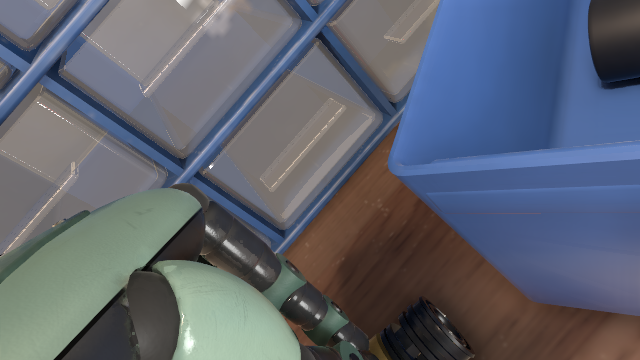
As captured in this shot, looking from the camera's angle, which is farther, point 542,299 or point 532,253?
point 542,299

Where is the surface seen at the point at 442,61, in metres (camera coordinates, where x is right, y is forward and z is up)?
(0.034, 0.122, 0.033)

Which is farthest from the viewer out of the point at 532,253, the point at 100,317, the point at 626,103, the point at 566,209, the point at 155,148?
the point at 155,148

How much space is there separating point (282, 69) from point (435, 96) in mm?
106

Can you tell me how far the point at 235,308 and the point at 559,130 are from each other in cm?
15.7

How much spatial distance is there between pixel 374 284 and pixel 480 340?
5.5 cm

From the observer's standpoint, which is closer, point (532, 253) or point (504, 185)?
point (504, 185)

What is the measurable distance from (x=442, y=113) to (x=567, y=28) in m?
0.128

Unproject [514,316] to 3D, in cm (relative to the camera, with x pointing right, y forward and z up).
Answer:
(6.9, 15.5, -4.8)

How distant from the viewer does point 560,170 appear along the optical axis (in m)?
0.079

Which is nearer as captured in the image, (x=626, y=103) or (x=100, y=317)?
(x=100, y=317)

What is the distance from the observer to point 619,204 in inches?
3.20

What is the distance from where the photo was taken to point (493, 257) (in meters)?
0.126

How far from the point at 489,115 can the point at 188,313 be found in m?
0.111

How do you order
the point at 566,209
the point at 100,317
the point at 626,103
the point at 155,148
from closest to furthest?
1. the point at 100,317
2. the point at 566,209
3. the point at 626,103
4. the point at 155,148

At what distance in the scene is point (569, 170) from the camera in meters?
0.078

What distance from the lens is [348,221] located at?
23.5 centimetres

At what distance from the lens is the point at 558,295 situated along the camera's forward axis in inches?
5.38

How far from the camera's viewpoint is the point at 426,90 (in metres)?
0.115

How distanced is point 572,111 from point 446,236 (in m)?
0.073

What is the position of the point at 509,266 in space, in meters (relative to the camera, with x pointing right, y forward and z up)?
(0.055, 0.128, -0.025)

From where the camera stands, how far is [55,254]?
69mm

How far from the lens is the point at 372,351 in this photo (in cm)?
15.2
